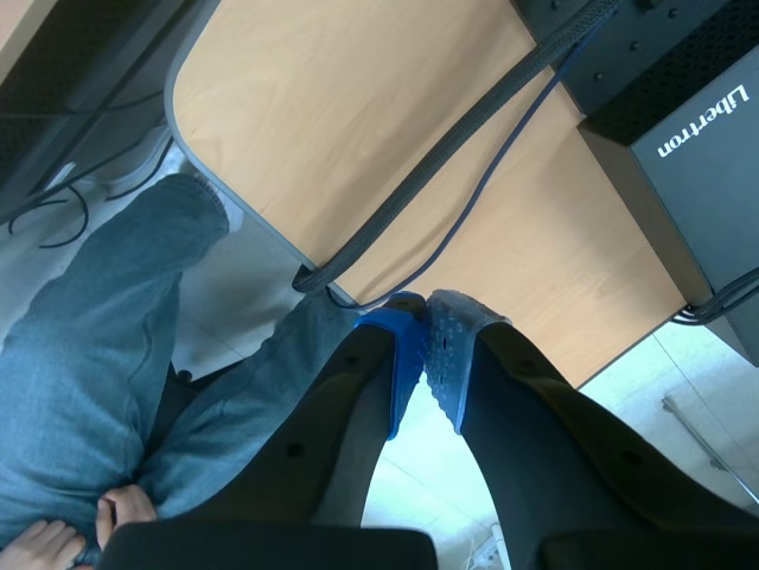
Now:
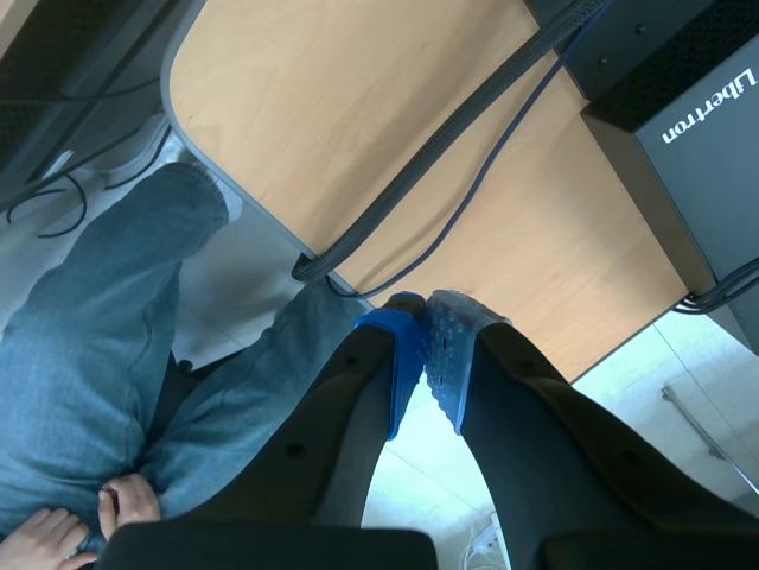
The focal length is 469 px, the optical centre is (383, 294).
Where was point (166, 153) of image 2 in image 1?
[168, 165]
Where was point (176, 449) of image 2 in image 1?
[174, 460]
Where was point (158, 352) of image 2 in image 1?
[158, 362]
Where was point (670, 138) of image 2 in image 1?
[665, 152]
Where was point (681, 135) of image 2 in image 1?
[676, 150]
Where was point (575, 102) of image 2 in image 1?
[572, 116]
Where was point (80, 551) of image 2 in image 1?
[76, 564]
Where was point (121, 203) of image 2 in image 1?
[122, 214]
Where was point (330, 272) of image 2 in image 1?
[330, 283]
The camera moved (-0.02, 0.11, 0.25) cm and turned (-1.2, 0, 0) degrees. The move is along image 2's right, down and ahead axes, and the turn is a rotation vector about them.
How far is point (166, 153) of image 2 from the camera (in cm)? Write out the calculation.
Match in image 1: (168, 165)
Lens distortion: small
With the camera's turn undone = (168, 165) rotated by (1.2, 0, 0) degrees = (167, 154)
Parallax in x = 167 - 166 = 1 px, too small to triangulate
Estimated depth ~ 106.0 cm
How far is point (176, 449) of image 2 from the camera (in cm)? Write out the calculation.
Match in image 1: (174, 460)
Lens distortion: small
With the camera's turn undone = (174, 460) rotated by (1.2, 0, 0) degrees = (175, 449)
Parallax in x = 175 - 176 = -1 px, too small to triangulate
Estimated depth ~ 76.2 cm
